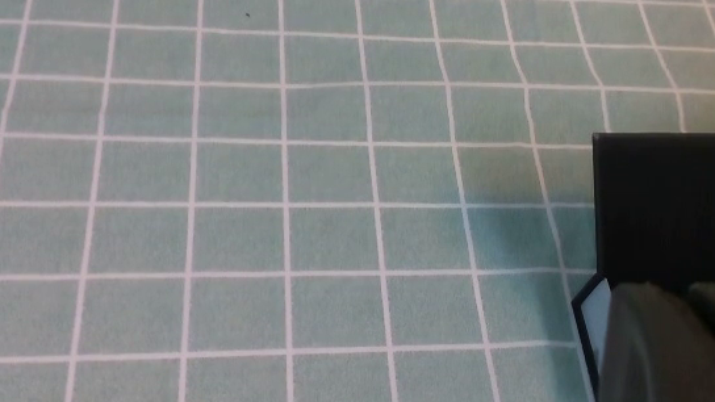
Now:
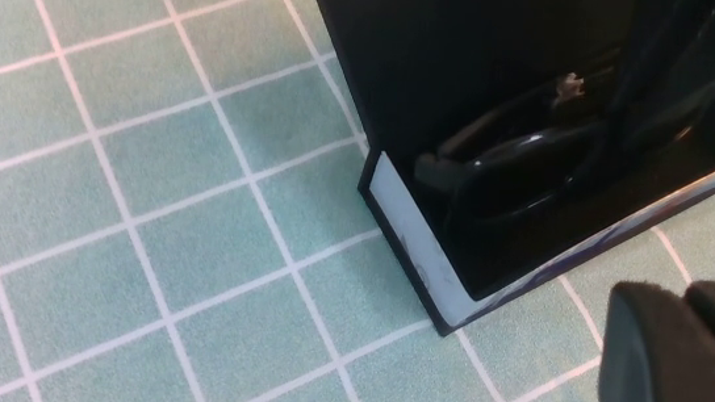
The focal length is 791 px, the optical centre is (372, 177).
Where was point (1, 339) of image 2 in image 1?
[279, 318]
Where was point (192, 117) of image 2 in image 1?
[445, 215]
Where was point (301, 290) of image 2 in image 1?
[488, 365]
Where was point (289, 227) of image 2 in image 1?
[493, 317]
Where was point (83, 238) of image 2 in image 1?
[350, 271]
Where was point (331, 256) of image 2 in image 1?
[518, 349]
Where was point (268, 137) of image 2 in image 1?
[495, 247]
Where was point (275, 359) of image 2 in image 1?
out of view
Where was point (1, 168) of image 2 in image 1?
[312, 207]
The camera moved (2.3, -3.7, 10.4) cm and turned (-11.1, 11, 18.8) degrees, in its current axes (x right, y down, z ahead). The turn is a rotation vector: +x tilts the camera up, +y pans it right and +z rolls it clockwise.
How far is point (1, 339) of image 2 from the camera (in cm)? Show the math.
Match in image 1: (279, 318)
Lens distortion: small
Without the rotation = (279, 318) rotated by (11.1, -11, -18.8) degrees = (152, 216)
Disparity in x = 152 - 1 = 151 px
Pixels from centre = 152 - 372 = -220 px
Depth = (focal length * move right - pixels from centre * move ahead) / disparity = (791 * 2.3 - (-220) * 10.4) / 151 = (1819.3 - (-2288)) / 151 = 4107.3 / 151 = 27.2 cm
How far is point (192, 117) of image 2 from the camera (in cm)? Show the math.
Match in image 1: (445, 215)
Lens distortion: small
Without the rotation = (445, 215) rotated by (11.1, -11, -18.8) degrees = (278, 62)
Disparity in x = 278 - 192 = 86 px
Pixels from centre = 278 - 372 = -94 px
Depth = (focal length * move right - pixels from centre * move ahead) / disparity = (791 * 2.3 - (-94) * 10.4) / 86 = (1819.3 - (-977.6)) / 86 = 2796.9 / 86 = 32.5 cm
